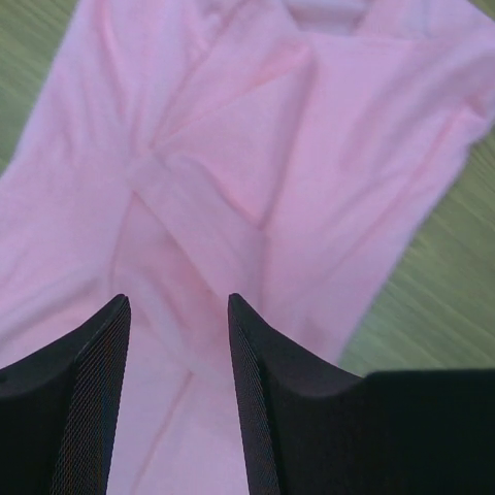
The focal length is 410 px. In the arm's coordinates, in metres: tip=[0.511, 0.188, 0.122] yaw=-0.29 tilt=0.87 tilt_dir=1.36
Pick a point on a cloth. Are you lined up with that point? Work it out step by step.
Cloth: at (255, 149)
Going straight down, the gripper lands at: (199, 280)
Error right in the picture: about 0.034 m
Error up in the picture: about 0.077 m
Picture right, in the arm's axes = (cos(yaw), sin(yaw)) = (cos(-0.29), sin(-0.29)) = (0.958, -0.286)
Picture up, in the arm's axes = (-sin(yaw), cos(yaw)) = (0.286, 0.958)
Move = error right * picture right + error up * picture up = 0.034 * (0.958, -0.286) + 0.077 * (0.286, 0.958) = (0.055, 0.064) m
Goal = tip + move = (0.511, 0.188) + (0.055, 0.064) = (0.566, 0.252) m
Length of the move = sqrt(0.055^2 + 0.064^2) = 0.084 m
Lined up (within 0.02 m)? 0.084 >= 0.02, so no
